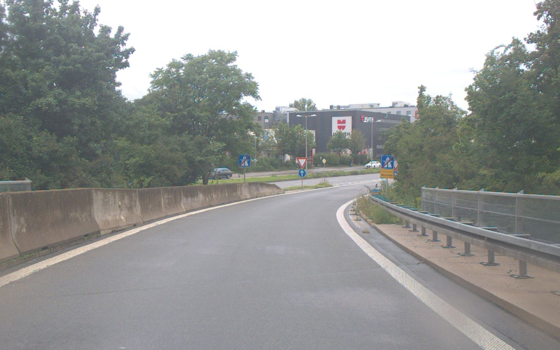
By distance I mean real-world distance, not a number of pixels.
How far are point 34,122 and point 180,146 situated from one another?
16651 millimetres

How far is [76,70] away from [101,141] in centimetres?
218

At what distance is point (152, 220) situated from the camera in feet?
60.3

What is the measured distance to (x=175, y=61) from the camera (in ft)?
130

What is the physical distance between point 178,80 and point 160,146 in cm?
868

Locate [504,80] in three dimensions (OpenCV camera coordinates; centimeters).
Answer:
(594, -239, 1610)

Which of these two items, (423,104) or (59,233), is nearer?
(59,233)

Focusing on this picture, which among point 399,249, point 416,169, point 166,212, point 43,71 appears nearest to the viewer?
point 399,249

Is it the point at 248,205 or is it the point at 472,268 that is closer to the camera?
the point at 472,268

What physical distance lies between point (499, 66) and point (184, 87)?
29456mm

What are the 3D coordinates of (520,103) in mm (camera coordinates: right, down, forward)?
(6011, -1698, 15206)

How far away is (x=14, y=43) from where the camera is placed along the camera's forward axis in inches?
717

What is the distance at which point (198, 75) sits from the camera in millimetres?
38648

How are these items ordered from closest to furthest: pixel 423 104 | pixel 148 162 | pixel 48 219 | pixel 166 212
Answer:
1. pixel 48 219
2. pixel 166 212
3. pixel 148 162
4. pixel 423 104

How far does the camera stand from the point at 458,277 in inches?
373

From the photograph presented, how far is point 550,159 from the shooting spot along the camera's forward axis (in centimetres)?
1490

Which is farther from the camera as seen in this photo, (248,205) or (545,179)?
(248,205)

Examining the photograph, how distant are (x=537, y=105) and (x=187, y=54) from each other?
28.8 m

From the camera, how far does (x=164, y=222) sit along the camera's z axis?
17851mm

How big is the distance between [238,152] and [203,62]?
6.37 metres

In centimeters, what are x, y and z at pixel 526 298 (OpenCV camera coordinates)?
(298, 142, 735)

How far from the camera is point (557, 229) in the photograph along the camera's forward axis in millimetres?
14225

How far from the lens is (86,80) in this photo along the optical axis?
19.3 m
